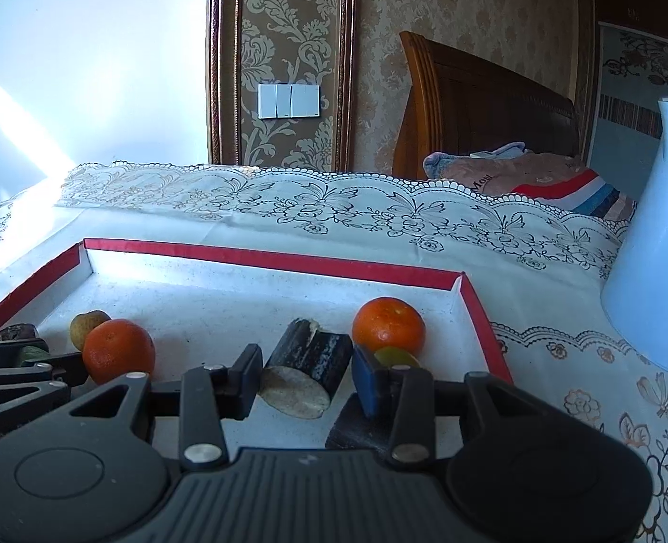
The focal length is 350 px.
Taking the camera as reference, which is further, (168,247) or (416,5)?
(416,5)

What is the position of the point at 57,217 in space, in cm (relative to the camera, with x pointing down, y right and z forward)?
(-7.2, -37.0, 36.6)

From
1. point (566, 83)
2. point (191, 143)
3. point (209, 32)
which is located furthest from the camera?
point (566, 83)

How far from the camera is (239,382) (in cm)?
9.6

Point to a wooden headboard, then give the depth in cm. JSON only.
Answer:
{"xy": [484, 107], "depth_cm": 120.2}

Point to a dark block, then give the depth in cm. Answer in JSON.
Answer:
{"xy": [356, 428], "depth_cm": 13.0}

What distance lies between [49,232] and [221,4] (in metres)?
0.628

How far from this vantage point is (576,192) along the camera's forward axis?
1.187 meters

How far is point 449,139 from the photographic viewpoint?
109.7cm

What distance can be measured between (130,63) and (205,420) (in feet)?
2.815

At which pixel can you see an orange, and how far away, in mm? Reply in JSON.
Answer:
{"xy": [119, 350], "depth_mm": 158}

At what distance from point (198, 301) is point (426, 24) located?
1.252 m

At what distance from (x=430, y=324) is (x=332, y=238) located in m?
0.150

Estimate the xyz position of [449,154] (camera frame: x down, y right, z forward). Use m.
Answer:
(-0.392, 0.398, 1.119)

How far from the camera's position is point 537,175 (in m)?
1.113

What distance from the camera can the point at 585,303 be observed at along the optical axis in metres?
0.280

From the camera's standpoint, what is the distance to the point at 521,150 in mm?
1382

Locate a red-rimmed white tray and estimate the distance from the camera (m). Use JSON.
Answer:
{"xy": [270, 261], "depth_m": 0.252}

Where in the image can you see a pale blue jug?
(655, 269)

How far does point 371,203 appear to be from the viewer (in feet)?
1.485

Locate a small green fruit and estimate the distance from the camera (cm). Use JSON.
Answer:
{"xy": [396, 357], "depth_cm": 17.6}

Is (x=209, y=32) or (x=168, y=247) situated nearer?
(x=168, y=247)

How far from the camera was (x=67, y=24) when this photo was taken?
47.6 centimetres
